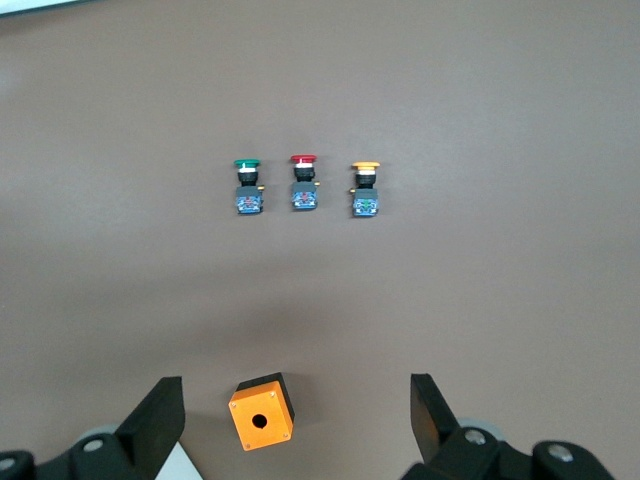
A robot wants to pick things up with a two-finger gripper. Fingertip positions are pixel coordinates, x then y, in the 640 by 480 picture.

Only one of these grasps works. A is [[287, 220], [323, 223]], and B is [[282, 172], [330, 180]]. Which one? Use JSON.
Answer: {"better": "B", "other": "misses"}

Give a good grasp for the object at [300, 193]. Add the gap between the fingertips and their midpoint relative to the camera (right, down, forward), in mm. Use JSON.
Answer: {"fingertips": [[287, 182], [323, 183]], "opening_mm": 54, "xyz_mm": [-25, -86, 570]}

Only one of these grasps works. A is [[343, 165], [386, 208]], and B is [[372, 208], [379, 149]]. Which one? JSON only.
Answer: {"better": "A", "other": "finger_hits_object"}

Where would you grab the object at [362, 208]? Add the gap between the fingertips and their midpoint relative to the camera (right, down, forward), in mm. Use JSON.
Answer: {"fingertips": [[346, 189], [382, 189]], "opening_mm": 53, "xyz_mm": [62, -76, 568]}

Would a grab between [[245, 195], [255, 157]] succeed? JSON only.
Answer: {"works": false, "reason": "finger_hits_object"}

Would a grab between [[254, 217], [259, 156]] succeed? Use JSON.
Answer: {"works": true}

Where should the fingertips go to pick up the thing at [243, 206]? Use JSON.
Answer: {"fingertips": [[233, 187], [270, 186]]}

